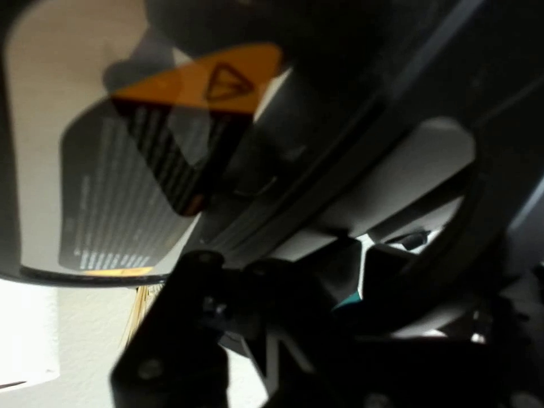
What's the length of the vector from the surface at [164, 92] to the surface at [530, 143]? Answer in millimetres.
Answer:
around 81 millimetres
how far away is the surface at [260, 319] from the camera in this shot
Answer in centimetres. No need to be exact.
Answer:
around 11 centimetres
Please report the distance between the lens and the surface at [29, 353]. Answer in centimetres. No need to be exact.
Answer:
around 43 centimetres
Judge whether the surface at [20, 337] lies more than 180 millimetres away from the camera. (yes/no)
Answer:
yes
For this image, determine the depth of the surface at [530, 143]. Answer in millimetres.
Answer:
around 77 millimetres
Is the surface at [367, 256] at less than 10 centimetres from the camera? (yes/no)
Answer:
no
